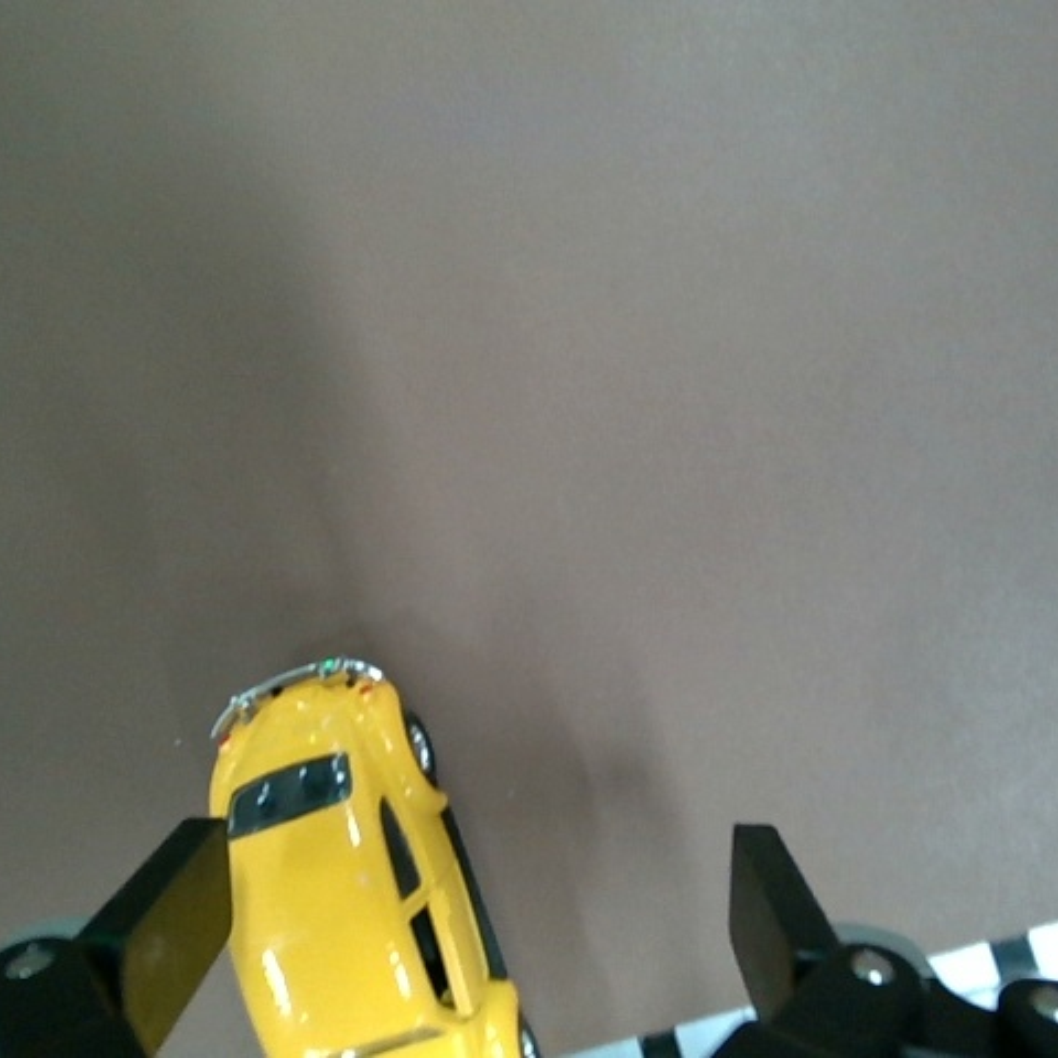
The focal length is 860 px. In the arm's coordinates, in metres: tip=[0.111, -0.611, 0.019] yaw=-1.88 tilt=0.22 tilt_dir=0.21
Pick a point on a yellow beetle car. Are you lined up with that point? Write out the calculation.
Yellow beetle car: pixel (366, 953)
Spot straight below the gripper: (510, 806)
Offset right in the image ≈ -0.021 m
Offset up in the image ≈ -0.018 m
Image right, in the arm's axes = (cos(yaw), sin(yaw)) = (cos(-1.88), sin(-1.88)) = (-0.304, -0.953)
Image up, in the arm's axes = (-sin(yaw), cos(yaw)) = (0.953, -0.304)
Move = offset right * image right + offset up * image up = -0.021 * (-0.304, -0.953) + (-0.018) * (0.953, -0.304) = (-0.011, 0.025) m
Target = tip + move = (0.111, -0.611) + (-0.011, 0.025) = (0.100, -0.586) m
Length of the move = sqrt((-0.011)^2 + 0.025^2) = 0.027 m
Lined up (within 0.02 m)? 0.027 >= 0.02, so no
